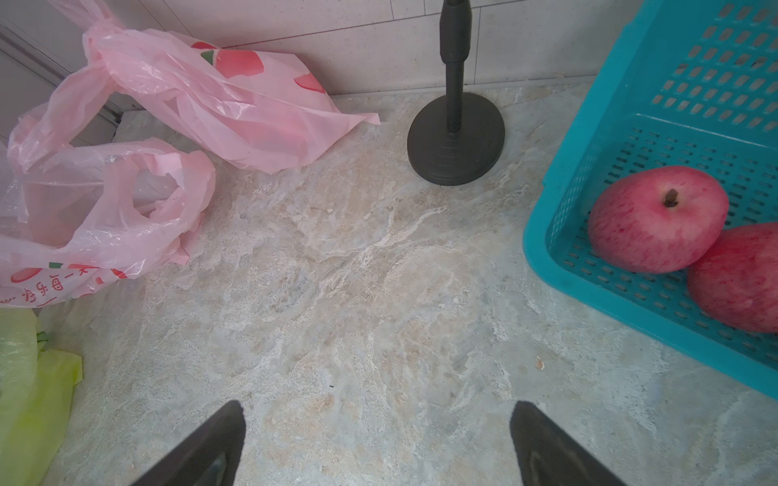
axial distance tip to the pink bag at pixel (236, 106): 26.9 centimetres
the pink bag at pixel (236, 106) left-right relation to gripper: left
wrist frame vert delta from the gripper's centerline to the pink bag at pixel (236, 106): up 8.9 centimetres
